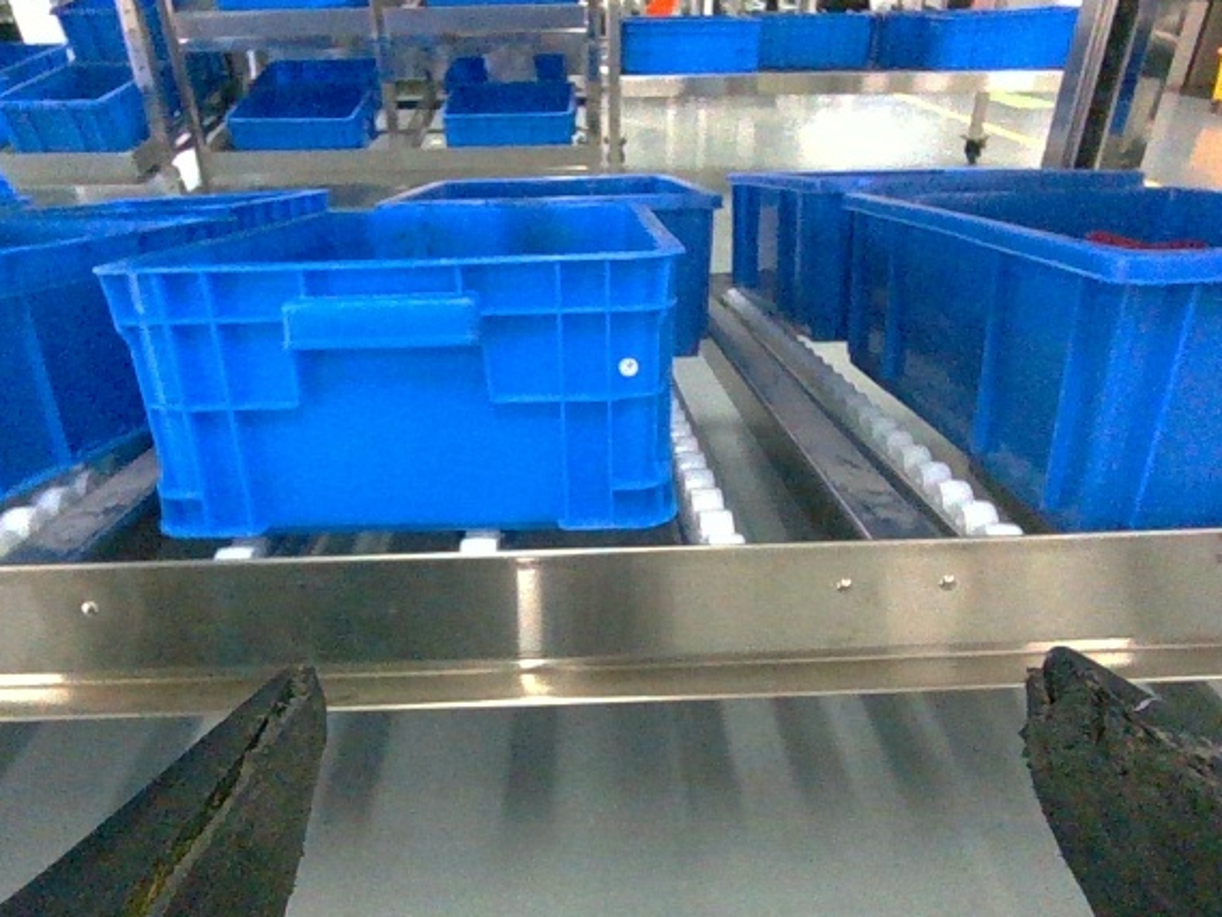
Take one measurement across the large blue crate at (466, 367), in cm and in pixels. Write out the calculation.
Actual span ≈ 29.6 cm
Endpoints: (138, 374), (668, 363)
Span in pixels = √((668 − 138)² + (374 − 363)²) = 530 px
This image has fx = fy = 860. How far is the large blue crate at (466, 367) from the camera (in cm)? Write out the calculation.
Distance from the camera = focal length × actual span ÷ span in pixels = 860 × 29.6 ÷ 530 = 48.0 cm
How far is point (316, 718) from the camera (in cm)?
9.5
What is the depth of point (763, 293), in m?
1.177
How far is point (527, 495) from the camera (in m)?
0.504
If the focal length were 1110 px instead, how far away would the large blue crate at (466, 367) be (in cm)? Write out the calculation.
Distance from the camera = focal length × actual span ÷ span in pixels = 1110 × 29.6 ÷ 530 = 62.0 cm
